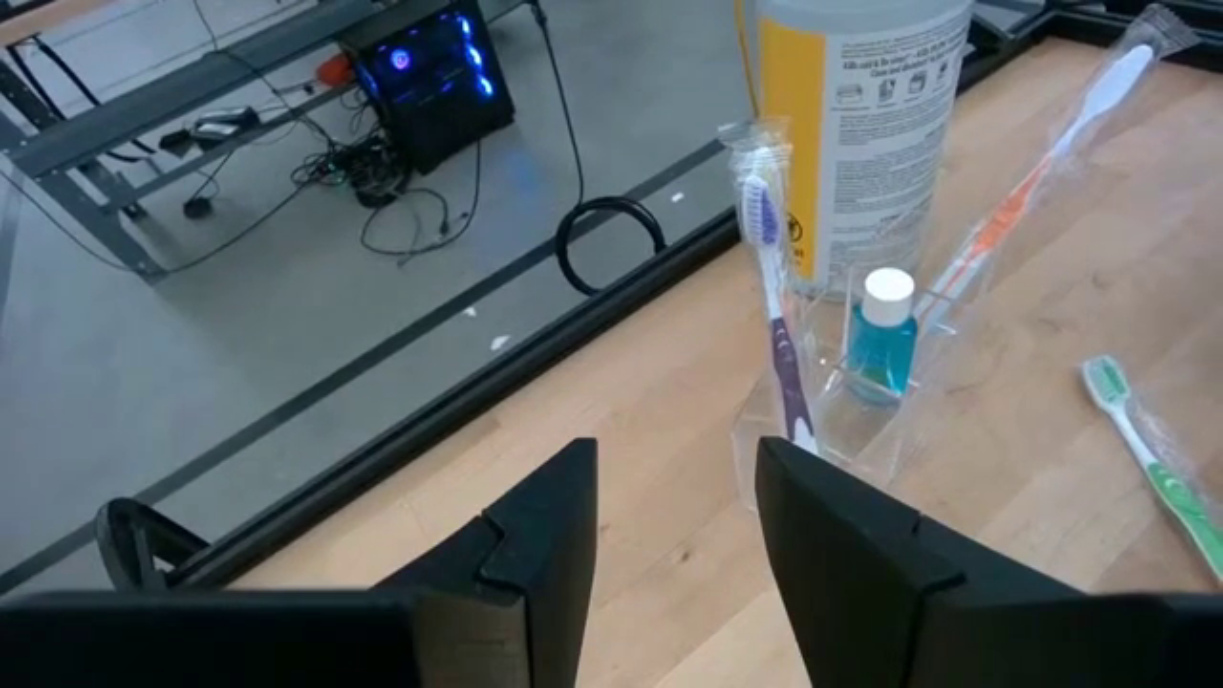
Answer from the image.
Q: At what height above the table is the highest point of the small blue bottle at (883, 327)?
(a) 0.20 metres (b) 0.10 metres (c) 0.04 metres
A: b
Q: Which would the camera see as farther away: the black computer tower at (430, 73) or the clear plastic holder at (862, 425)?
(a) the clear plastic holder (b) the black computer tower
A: b
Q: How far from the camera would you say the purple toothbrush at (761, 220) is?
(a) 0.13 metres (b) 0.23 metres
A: b
